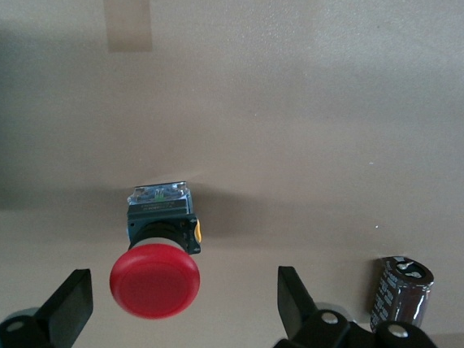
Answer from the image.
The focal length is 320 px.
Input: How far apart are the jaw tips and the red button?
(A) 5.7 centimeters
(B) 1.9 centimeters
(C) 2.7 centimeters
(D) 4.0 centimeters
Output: (D) 4.0 centimeters
